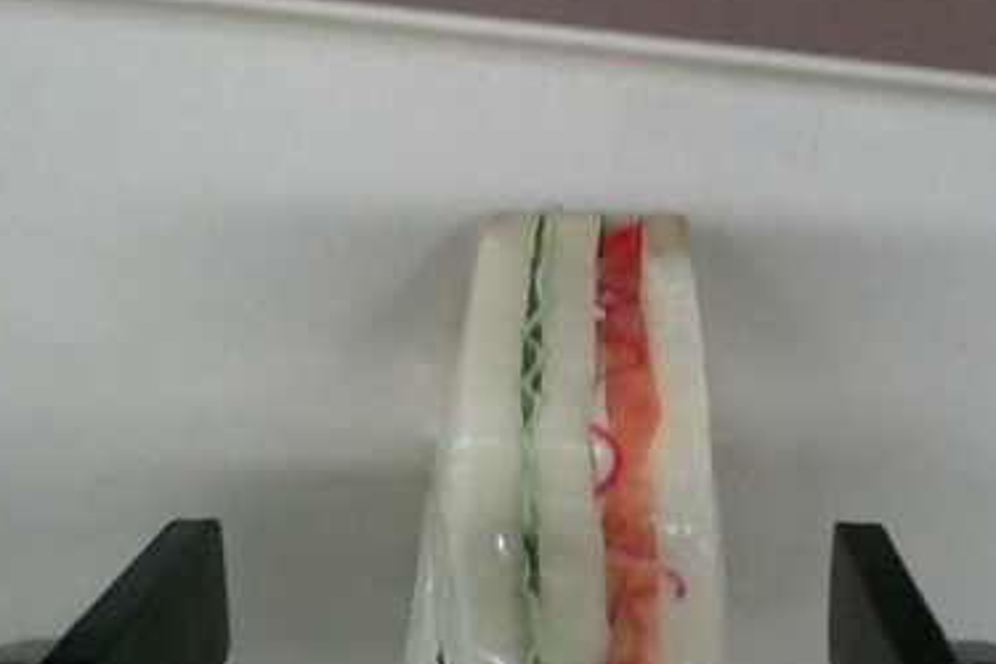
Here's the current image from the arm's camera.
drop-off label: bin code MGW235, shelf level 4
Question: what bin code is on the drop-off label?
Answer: the bin code is MGW235.

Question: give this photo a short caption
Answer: wrapped sandwich between gripper fingers

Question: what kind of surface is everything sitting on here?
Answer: it's a plain white surface with a raised rim, like a tray.

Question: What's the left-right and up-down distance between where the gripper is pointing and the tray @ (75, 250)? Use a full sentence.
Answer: You point straight at the tray @ (75, 250) after moving 4.2 inches left and 1.2 inches up.

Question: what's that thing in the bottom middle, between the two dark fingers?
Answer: it looks like a sandwich in clear wrap, with green and reddish-orange fillings.

